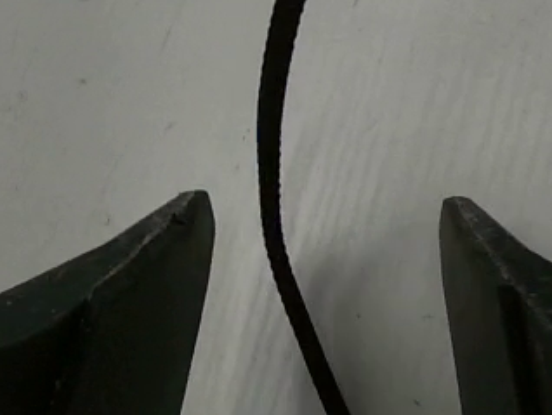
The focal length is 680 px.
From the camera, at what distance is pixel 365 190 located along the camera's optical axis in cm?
17.2

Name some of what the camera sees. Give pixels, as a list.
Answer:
- cable [271,111]

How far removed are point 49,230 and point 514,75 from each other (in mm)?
139

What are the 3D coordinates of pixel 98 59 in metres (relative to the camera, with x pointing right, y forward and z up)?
(-0.056, 0.218, 0.047)

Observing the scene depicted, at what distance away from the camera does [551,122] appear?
15.7cm

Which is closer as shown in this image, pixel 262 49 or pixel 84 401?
pixel 84 401

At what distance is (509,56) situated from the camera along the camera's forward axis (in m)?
0.17

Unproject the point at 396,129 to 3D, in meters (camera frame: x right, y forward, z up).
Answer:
(0.031, 0.173, 0.020)

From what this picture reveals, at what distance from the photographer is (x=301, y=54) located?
0.621 ft

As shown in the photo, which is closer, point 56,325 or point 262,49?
point 56,325

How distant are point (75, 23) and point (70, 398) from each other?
169 millimetres

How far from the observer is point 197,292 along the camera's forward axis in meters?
0.14

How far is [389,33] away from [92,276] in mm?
112

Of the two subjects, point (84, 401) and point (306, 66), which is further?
point (306, 66)

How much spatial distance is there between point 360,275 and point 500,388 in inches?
3.04

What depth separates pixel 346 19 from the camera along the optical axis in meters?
0.19

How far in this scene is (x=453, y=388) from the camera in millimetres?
153

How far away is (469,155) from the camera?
0.537 feet
